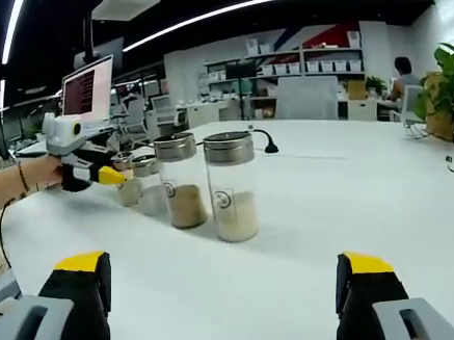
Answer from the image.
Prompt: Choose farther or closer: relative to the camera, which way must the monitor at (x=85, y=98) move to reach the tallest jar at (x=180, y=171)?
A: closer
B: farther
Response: A

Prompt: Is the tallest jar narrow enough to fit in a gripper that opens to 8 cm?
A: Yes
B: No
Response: A

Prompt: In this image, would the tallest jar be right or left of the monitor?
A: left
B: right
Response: B

